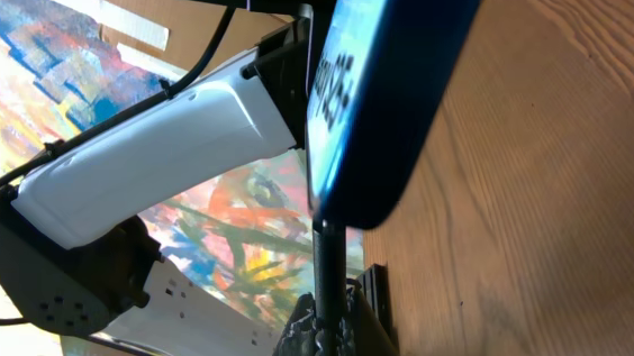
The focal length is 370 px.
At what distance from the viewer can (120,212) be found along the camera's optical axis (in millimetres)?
238

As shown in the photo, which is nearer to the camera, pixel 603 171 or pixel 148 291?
pixel 148 291

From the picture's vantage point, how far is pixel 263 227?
1158mm

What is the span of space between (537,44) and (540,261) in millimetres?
291

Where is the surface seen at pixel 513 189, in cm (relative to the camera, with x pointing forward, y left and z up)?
(41.8, -22.7, -1.3)

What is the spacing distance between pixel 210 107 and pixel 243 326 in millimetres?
245

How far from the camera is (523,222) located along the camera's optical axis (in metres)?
0.39

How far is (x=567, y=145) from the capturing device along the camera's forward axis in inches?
14.79

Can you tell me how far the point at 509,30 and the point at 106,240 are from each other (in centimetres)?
58.0

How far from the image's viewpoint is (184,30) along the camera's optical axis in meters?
0.75

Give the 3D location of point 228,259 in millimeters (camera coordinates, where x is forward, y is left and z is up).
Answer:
(1305, 316, -295)

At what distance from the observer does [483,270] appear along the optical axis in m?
0.41

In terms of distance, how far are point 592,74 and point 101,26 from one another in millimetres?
850

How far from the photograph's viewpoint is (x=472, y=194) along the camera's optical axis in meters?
0.47

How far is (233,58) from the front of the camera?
220 mm

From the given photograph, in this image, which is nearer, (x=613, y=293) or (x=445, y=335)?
(x=613, y=293)

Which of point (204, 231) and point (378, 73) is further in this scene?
point (204, 231)

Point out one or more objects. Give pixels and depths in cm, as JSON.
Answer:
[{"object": "charger", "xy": [327, 261], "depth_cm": 7.7}]
